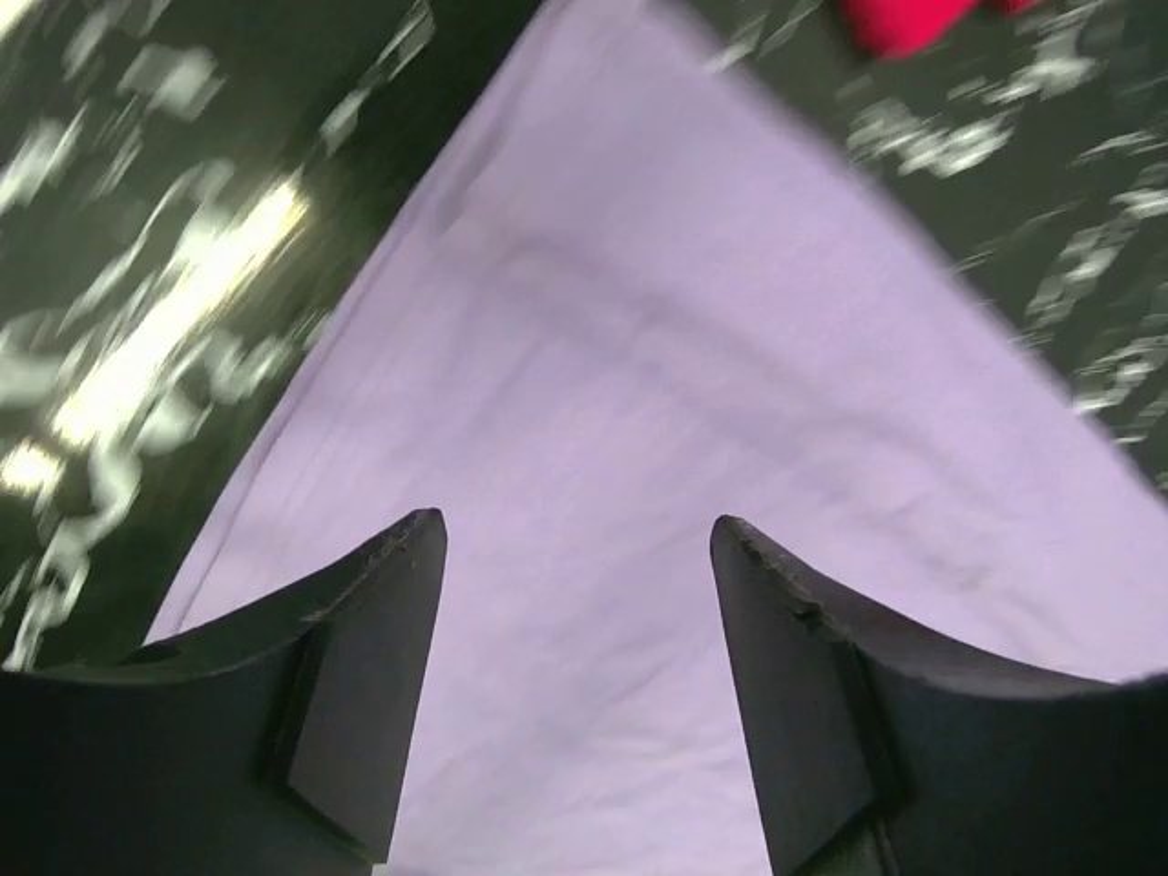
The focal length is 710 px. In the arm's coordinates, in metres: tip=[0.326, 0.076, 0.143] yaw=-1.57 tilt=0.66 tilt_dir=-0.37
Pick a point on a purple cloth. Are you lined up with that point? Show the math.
Purple cloth: at (730, 365)
Where the gripper would land if lowered vertically: (488, 412)
Error right in the image ~ 0.095 m
Error up in the image ~ 0.016 m
Image right, in the arm's axes = (cos(yaw), sin(yaw)) = (cos(-1.57), sin(-1.57)) = (0.001, -1.000)
Image up, in the arm's axes = (-sin(yaw), cos(yaw)) = (1.000, 0.001)
Move = error right * image right + error up * image up = 0.095 * (0.001, -1.000) + 0.016 * (1.000, 0.001) = (0.016, -0.095) m
New position = tip + move = (0.326, 0.076) + (0.016, -0.095) = (0.342, -0.019) m
Length of the move = sqrt(0.016**2 + (-0.095)**2) = 0.096 m
Lined up (within 0.02 m)? 0.096 >= 0.02, so no
